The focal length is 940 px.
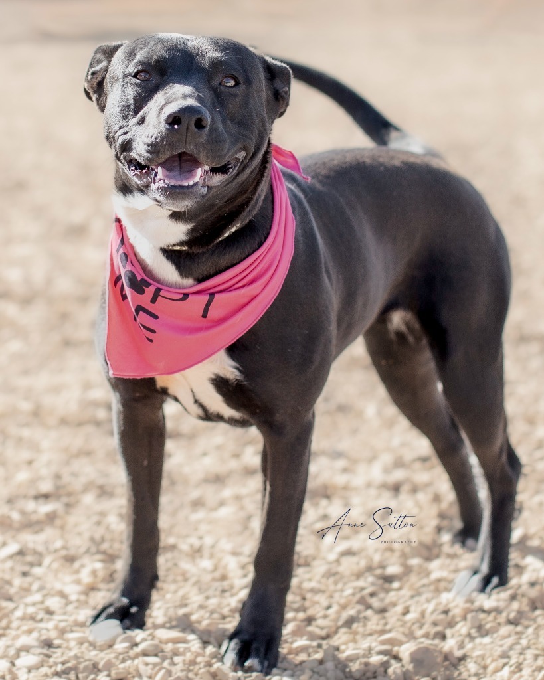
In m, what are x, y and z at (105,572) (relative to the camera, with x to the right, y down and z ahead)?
(-0.68, 0.95, 3.82)

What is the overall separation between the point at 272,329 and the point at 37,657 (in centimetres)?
135

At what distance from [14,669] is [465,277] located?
2.09 metres

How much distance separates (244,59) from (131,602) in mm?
1932

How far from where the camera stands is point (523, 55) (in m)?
18.1

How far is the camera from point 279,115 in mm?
3168

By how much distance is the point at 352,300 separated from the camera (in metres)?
3.30

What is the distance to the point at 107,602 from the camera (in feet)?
11.2

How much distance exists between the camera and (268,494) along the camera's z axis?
3.15 m

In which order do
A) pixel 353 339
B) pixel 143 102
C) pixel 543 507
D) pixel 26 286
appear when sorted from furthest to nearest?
1. pixel 26 286
2. pixel 543 507
3. pixel 353 339
4. pixel 143 102

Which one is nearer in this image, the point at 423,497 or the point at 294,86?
the point at 423,497

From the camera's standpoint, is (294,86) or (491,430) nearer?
(491,430)

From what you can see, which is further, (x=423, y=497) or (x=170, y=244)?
(x=423, y=497)

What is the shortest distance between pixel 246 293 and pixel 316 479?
1930 mm

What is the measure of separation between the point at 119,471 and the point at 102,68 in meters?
2.23

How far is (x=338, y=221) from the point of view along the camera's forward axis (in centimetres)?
335

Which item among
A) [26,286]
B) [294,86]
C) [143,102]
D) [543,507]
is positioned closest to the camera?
[143,102]

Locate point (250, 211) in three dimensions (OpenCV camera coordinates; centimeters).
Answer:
(-7, -40, 293)

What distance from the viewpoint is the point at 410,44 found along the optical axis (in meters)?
20.1

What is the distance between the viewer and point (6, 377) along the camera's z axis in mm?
5621

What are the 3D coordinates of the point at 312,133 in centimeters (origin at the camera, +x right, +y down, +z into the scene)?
(52, -266, 1208)

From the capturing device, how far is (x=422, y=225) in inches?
140

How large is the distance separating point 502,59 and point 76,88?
8138 mm
